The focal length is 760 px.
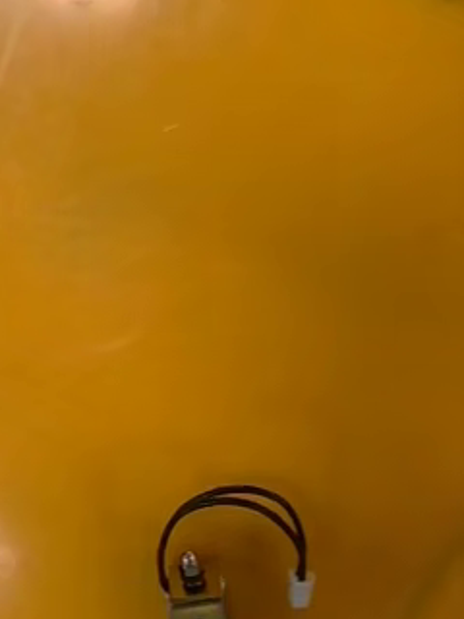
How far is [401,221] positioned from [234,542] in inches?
3.59

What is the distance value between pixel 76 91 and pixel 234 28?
0.038m

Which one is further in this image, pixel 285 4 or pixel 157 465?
pixel 157 465

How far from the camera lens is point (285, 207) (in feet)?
0.588

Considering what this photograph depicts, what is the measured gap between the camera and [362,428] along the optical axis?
193 millimetres

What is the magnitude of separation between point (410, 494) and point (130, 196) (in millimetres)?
104

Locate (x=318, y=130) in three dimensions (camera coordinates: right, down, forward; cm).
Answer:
(1.9, -4.1, 17.6)

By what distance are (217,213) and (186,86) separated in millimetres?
30

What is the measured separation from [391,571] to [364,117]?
4.59 inches

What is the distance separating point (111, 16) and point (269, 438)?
106 mm

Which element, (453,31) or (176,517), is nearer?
(453,31)

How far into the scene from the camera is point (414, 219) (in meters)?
0.183

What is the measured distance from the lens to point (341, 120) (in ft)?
0.578

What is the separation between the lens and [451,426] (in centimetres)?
19.5

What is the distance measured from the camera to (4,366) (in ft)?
0.595

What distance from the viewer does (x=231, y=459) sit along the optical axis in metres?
0.192

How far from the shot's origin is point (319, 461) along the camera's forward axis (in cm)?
19.4

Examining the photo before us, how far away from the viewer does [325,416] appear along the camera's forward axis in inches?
7.55

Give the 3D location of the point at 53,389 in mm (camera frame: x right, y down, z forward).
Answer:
(-44, 20, 184)

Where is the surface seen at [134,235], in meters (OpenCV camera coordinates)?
(-0.023, -0.017, 0.177)

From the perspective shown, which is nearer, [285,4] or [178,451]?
[285,4]
